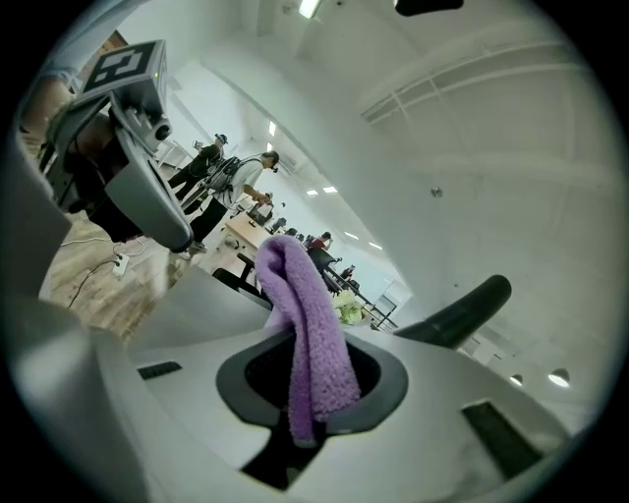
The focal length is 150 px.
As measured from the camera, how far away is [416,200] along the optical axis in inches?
101.50

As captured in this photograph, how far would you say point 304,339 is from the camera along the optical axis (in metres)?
0.072

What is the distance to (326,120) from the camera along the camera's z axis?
1870 millimetres

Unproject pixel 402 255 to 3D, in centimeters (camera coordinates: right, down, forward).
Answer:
(210.8, 19.3, 327.6)

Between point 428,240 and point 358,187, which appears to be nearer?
point 358,187

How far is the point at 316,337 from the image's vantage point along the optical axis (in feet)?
0.216

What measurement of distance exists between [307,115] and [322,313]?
2.654 metres

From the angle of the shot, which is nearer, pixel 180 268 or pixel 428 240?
pixel 180 268

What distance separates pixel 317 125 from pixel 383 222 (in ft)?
6.980

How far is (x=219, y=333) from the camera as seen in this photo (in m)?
0.351

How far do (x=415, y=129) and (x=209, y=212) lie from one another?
305.5 cm

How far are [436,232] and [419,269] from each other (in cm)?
123.6

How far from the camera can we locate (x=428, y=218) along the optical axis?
2568mm

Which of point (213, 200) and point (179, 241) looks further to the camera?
point (213, 200)

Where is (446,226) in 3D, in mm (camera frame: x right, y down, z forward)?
(2673, -438, 2415)

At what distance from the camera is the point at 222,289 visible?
0.519 m

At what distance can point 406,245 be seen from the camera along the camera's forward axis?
3106 mm
